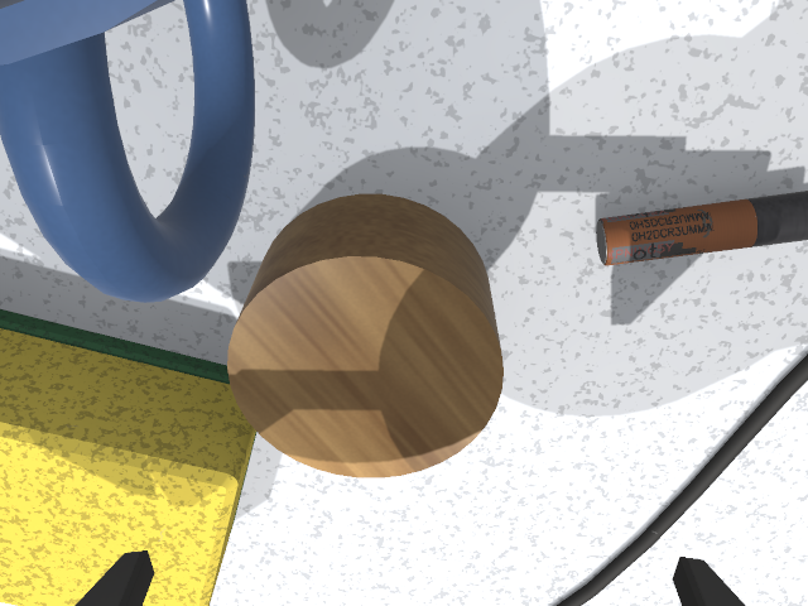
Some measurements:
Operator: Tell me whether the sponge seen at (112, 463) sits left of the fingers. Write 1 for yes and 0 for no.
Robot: 1
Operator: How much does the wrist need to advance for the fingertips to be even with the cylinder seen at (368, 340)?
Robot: 2.2 centimetres
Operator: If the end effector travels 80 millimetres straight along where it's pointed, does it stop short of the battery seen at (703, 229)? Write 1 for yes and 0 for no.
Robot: 0
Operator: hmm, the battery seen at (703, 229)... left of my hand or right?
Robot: right
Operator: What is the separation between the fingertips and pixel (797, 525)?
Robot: 13.4 centimetres
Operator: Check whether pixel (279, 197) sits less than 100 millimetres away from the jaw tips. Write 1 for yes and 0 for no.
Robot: 1
